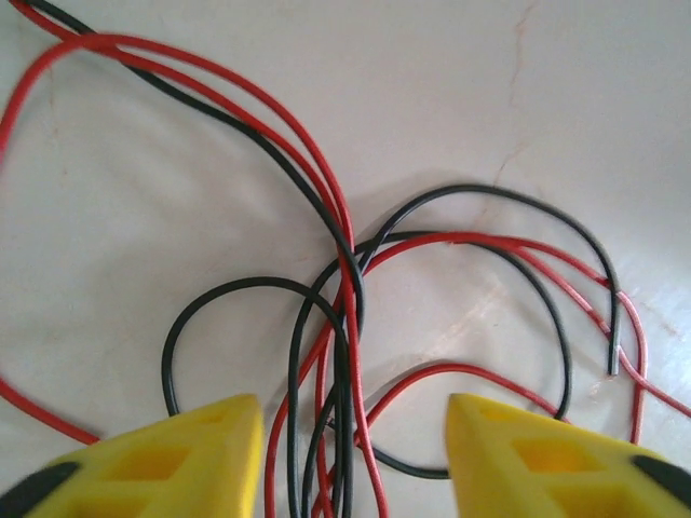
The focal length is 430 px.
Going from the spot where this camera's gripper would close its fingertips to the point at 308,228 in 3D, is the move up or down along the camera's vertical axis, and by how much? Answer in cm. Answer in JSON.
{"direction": "up", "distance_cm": 4.5}

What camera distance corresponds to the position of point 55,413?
0.439 feet

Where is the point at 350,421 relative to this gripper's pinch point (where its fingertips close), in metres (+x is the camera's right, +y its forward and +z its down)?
(0.000, 0.054, 0.022)

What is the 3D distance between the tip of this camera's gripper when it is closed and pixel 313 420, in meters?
0.064

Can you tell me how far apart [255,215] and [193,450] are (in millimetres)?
88

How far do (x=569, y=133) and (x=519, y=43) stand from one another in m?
0.040

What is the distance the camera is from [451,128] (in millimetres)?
157

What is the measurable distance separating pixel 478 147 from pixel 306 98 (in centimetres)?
6.7

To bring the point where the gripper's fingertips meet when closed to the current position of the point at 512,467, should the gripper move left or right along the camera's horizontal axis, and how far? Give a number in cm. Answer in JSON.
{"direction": "right", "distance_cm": 2.3}

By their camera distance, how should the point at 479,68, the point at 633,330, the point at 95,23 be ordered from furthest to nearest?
the point at 633,330, the point at 479,68, the point at 95,23

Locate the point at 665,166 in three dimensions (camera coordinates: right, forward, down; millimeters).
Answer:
(137, 180, -39)

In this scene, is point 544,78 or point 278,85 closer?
point 278,85

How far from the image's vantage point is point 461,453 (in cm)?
8.2

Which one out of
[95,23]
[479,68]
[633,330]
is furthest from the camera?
[633,330]

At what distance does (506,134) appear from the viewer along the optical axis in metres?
0.163

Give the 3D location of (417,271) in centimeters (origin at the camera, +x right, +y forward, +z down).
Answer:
(2.6, 15.8, 0.5)

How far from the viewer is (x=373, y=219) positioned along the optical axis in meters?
0.153

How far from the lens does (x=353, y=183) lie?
0.494ft

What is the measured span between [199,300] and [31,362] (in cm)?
5.4

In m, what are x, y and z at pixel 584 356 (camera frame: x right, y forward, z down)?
(0.100, 0.177, 0.041)

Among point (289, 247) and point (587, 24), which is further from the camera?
point (587, 24)

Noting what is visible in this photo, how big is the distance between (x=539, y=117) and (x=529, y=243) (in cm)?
5.0

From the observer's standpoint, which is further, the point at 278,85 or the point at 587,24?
the point at 587,24

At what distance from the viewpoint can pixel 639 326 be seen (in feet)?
0.591

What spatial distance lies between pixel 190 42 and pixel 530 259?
14.4 centimetres

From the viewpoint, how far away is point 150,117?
0.135 meters

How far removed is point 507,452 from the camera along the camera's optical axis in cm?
6.6
